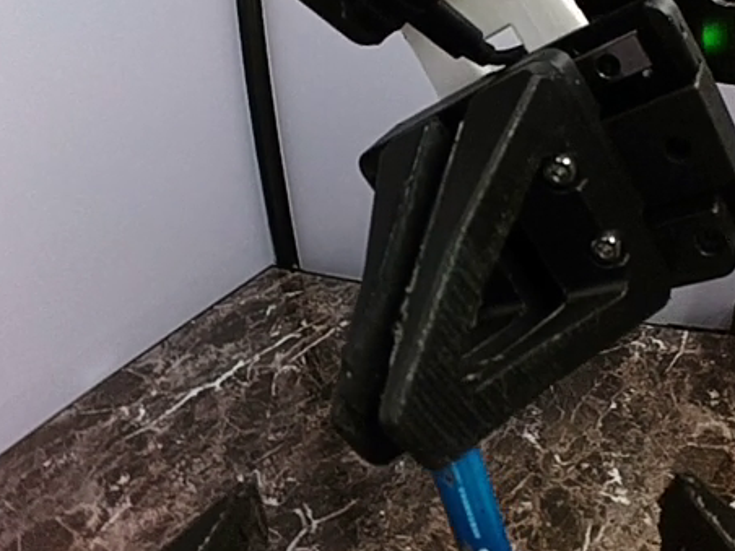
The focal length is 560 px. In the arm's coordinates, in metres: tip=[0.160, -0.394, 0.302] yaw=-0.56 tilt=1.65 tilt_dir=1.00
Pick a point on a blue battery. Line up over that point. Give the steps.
Blue battery: pixel (464, 486)
Going straight down, the gripper lands at: (466, 511)
Gap right in the picture ≈ 0.000 m
Gap up in the picture ≈ 0.004 m
Picture right, in the arm's axes = (cos(yaw), sin(yaw)) = (cos(-0.56), sin(-0.56)) = (0.847, -0.531)
Picture up, in the arm's axes = (-sin(yaw), cos(yaw)) = (0.531, 0.847)
Move = gap right × picture right + gap up × picture up = 0.000 × (0.847, -0.531) + 0.004 × (0.531, 0.847) = (0.002, 0.003) m
New position = tip + move = (0.160, -0.394) + (0.002, 0.003) = (0.162, -0.391) m
Distance to move = √(0.002² + 0.003²) = 0.004 m
Lined up to begin with (within 0.02 m)? 0.004 < 0.02, so yes
